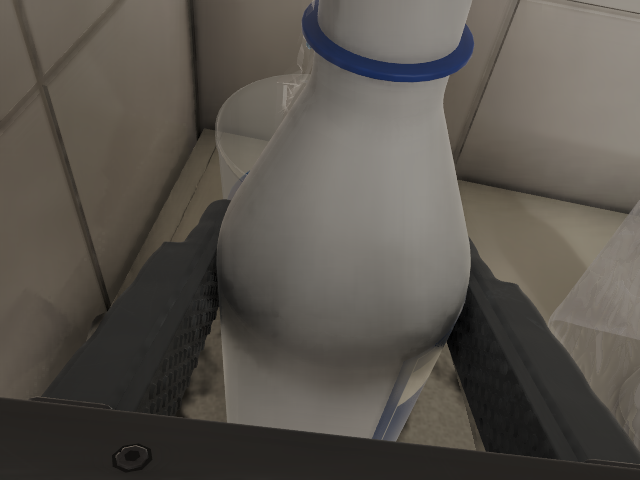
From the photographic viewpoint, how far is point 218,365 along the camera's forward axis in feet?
0.968

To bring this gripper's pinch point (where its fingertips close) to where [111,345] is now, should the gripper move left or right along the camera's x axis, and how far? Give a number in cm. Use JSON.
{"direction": "left", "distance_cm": 4.6}

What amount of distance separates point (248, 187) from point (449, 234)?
0.165 ft

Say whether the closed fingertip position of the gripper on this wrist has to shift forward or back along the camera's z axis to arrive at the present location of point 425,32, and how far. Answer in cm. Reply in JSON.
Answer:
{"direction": "back", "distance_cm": 11.2}

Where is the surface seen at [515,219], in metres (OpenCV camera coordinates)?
(0.147, -0.015, 0.422)

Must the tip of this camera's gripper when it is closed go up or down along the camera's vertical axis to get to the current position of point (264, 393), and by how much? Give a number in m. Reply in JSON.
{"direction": "down", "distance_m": 0.043}

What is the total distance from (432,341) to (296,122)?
0.065 meters

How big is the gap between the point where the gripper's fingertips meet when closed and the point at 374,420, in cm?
6.8

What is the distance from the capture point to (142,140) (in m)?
0.347

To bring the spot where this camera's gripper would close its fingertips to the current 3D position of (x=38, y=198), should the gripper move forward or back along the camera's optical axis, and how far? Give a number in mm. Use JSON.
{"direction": "forward", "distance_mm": 36}

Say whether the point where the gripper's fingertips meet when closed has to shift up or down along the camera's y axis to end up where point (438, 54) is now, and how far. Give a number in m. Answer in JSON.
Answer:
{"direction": "up", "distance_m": 0.035}

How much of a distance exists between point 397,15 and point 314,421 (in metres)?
0.114

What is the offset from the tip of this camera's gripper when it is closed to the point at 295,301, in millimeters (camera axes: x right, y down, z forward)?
(-12, 13, -78)

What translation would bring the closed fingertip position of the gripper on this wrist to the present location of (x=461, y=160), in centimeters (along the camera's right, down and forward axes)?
(10.5, -6.3, 22.8)

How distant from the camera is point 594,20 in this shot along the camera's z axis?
1.123 ft

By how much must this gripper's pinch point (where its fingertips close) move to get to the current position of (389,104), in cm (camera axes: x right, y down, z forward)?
(0.7, -2.7, -10.2)

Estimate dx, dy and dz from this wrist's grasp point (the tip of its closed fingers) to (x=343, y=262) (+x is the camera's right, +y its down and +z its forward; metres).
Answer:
(-0.001, 0.003, -0.085)

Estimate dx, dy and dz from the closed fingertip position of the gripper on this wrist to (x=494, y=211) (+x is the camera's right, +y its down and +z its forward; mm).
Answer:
(127, -23, 217)

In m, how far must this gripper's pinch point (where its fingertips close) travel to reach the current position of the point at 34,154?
0.133

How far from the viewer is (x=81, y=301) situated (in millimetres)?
308
